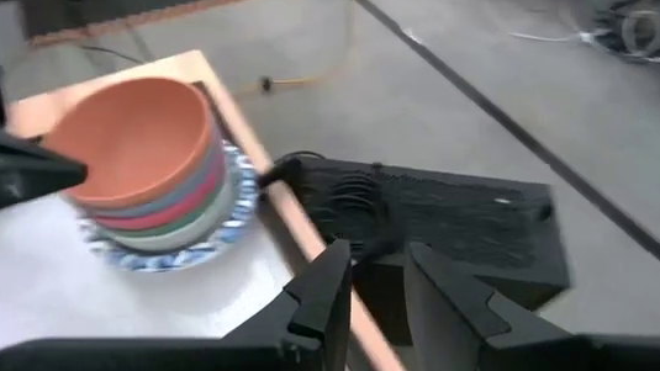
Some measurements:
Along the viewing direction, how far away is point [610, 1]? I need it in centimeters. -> approximately 231.1 cm
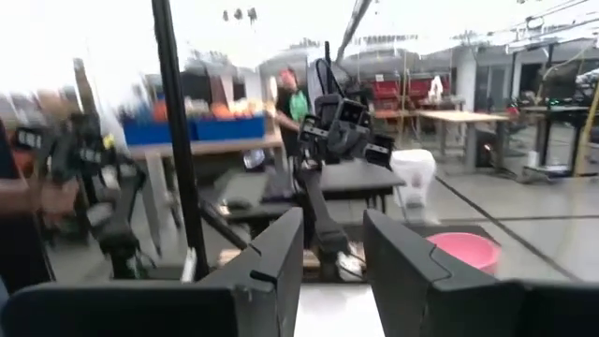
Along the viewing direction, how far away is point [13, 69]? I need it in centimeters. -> approximately 261.5 cm
